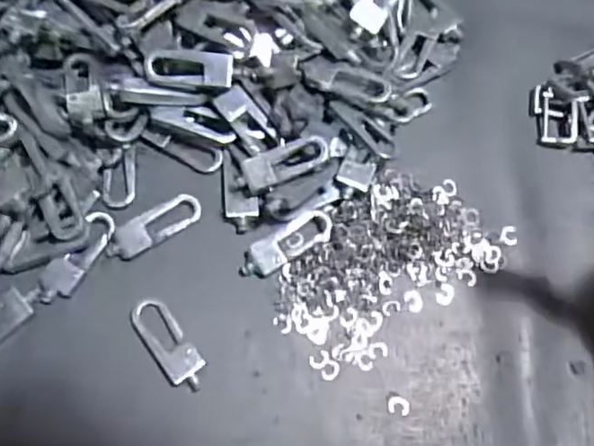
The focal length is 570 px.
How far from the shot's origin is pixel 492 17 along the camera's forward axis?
297mm

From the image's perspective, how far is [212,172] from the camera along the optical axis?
26.3cm

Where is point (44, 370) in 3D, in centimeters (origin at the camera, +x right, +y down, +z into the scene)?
(-10.3, 6.0, 23.4)

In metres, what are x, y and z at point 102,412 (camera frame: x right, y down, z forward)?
(-0.078, 0.076, 0.230)

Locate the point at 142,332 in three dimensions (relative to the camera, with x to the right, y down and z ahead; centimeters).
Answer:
(-6.4, 4.5, 23.7)

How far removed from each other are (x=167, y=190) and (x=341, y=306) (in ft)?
0.310

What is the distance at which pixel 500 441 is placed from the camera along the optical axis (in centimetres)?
23.0

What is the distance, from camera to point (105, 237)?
0.823ft

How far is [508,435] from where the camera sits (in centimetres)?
23.1

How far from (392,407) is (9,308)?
164 mm

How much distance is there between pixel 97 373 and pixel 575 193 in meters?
0.227

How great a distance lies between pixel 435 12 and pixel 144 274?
191 millimetres

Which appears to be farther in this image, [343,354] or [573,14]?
[573,14]

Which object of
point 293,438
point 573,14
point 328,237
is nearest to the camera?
point 293,438

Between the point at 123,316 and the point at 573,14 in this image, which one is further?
the point at 573,14

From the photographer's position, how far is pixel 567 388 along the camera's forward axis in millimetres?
237

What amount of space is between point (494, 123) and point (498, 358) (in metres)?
0.113

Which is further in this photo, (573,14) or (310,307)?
(573,14)

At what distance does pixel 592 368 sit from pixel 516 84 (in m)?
0.140

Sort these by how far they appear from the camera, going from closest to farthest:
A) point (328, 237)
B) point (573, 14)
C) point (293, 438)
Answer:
point (293, 438), point (328, 237), point (573, 14)

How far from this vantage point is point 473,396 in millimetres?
236

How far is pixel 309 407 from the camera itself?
23.3 cm

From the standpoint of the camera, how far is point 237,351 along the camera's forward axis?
23.8 cm
